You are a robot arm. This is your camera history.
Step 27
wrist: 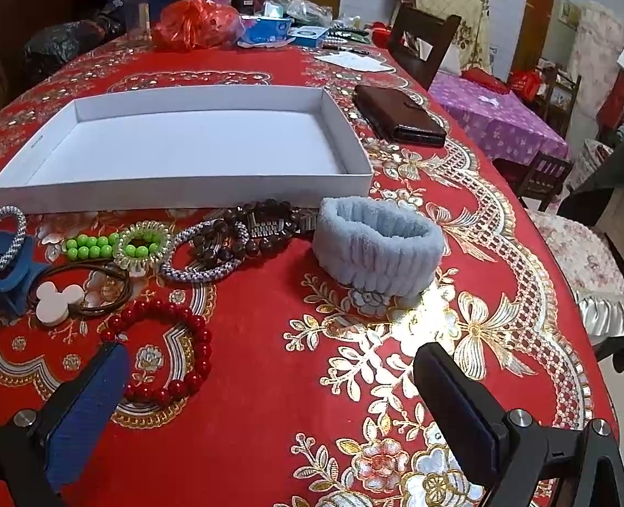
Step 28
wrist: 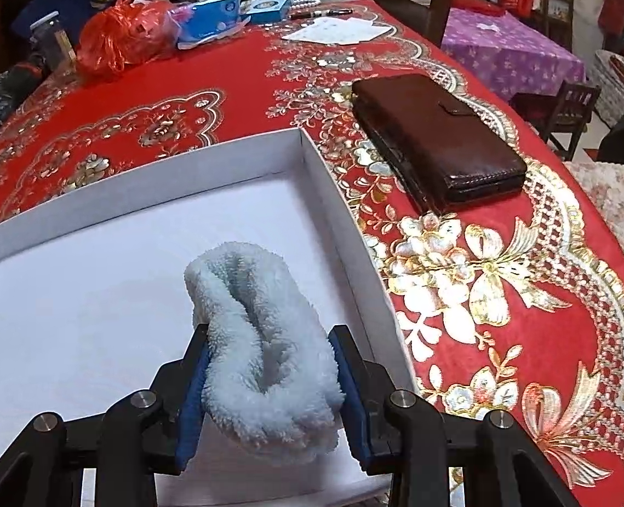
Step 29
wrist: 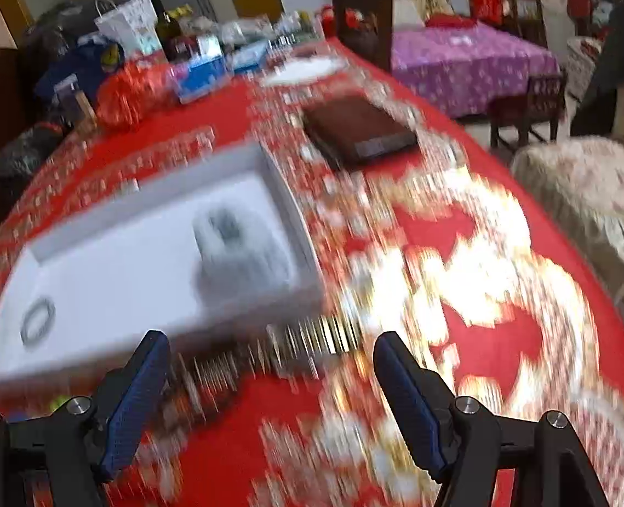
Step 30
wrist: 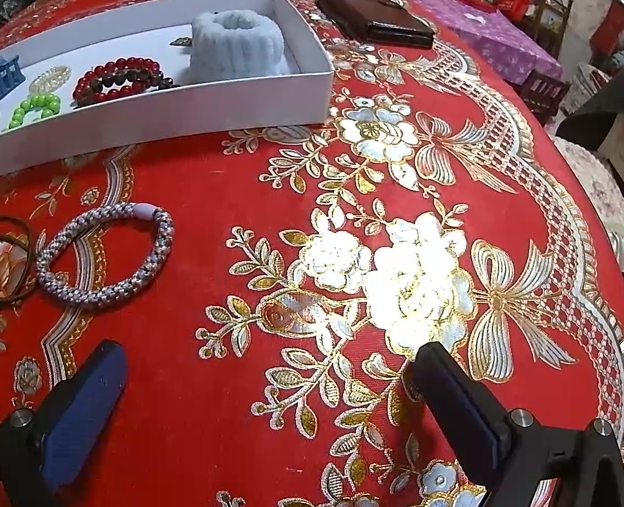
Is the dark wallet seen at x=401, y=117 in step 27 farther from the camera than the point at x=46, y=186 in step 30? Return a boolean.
true
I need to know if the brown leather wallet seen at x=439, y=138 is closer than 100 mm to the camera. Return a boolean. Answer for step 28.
false
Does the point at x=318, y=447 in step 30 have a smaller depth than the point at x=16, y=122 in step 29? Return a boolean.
true
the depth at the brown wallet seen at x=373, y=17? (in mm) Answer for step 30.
around 268 mm
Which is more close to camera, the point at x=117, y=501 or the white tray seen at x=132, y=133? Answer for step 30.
the point at x=117, y=501
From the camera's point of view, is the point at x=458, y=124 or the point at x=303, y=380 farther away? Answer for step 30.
the point at x=458, y=124
